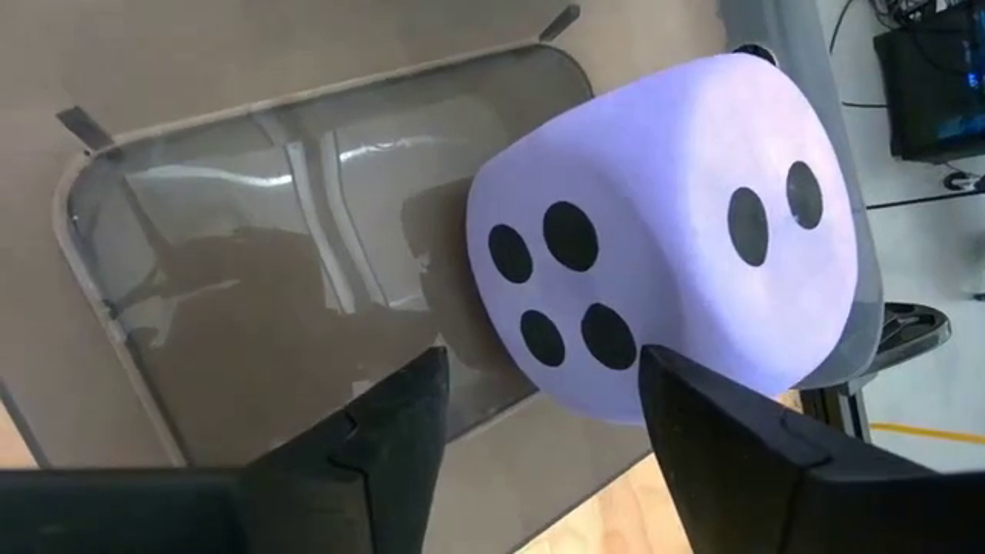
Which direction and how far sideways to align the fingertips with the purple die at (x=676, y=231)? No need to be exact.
Right: 1 in
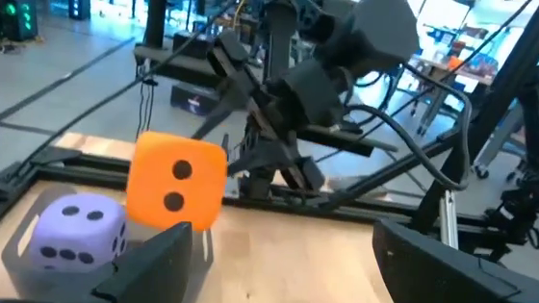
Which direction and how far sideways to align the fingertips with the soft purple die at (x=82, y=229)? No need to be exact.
Left: 7 in
